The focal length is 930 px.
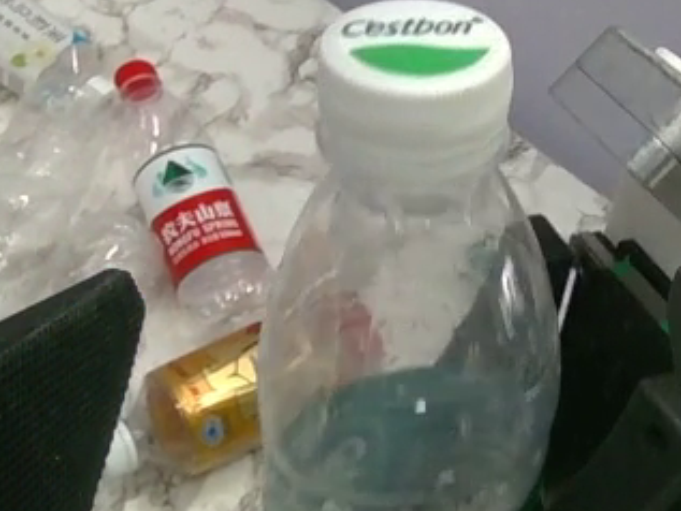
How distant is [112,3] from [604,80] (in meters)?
0.674

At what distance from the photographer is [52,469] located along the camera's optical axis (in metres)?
0.124

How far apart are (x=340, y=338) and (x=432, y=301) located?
0.021 m

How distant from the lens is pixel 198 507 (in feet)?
1.896

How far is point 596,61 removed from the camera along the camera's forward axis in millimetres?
204

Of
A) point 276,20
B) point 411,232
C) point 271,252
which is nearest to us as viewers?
point 411,232

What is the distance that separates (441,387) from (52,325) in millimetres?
94

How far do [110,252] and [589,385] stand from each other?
0.477 meters

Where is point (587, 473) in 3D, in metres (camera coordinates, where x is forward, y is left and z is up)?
(0.211, -0.056, -0.049)

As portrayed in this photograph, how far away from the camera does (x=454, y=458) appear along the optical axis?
202mm

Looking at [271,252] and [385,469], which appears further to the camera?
[271,252]

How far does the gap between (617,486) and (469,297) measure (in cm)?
5.7

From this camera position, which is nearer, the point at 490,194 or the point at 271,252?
the point at 490,194

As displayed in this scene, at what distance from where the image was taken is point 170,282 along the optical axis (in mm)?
658

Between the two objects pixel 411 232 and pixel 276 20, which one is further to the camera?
pixel 276 20

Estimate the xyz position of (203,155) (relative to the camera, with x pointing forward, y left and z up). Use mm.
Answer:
(651, 92, 70)

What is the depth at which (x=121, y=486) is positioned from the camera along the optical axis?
0.573 meters

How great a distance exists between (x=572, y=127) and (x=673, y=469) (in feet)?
2.347

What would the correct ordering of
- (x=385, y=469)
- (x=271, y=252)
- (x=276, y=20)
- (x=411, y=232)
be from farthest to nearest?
1. (x=276, y=20)
2. (x=271, y=252)
3. (x=385, y=469)
4. (x=411, y=232)

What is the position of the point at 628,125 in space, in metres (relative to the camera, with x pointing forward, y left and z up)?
(0.191, -0.061, 0.027)

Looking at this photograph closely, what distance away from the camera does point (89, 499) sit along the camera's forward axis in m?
0.139

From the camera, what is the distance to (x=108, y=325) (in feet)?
0.467

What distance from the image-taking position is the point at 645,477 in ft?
0.654
